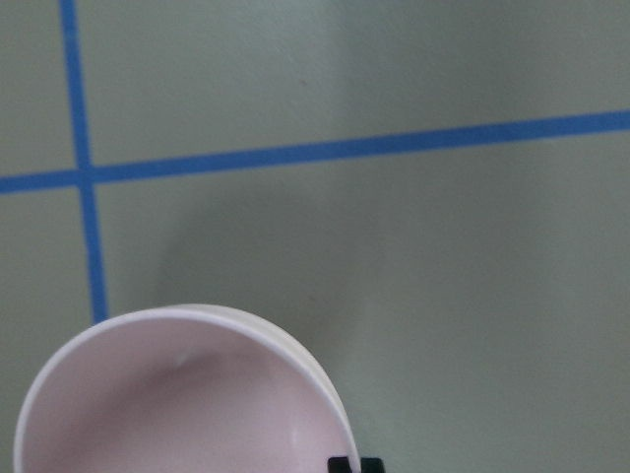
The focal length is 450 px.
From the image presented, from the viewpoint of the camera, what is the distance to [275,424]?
0.721ft

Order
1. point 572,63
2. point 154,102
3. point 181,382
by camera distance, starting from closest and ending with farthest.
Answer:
point 181,382 → point 572,63 → point 154,102

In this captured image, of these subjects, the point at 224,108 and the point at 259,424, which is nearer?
the point at 259,424

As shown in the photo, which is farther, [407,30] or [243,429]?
[407,30]

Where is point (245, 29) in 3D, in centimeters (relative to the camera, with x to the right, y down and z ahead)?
(-4.2, -12.3, 27.2)

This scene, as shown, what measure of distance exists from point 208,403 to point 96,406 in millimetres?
52

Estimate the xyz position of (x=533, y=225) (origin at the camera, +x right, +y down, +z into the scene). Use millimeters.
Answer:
(121, -5, 252)

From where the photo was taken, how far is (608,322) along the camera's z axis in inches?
9.73

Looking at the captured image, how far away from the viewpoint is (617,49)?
0.247 m

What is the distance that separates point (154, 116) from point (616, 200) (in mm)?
270

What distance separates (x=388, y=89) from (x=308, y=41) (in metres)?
0.055

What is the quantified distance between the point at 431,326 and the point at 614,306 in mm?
99

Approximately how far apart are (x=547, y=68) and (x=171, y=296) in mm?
254

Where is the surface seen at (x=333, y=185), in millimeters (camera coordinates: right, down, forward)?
(10, -29, 265)

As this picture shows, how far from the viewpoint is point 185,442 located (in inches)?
8.53

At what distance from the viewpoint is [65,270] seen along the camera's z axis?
28.5cm

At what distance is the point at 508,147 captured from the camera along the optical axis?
0.833 ft

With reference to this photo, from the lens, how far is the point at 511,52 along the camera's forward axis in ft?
0.834

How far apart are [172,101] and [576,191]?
0.784 ft

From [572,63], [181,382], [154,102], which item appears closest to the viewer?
[181,382]

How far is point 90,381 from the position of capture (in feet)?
0.602

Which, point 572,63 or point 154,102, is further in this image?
point 154,102

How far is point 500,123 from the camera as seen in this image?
0.835 ft
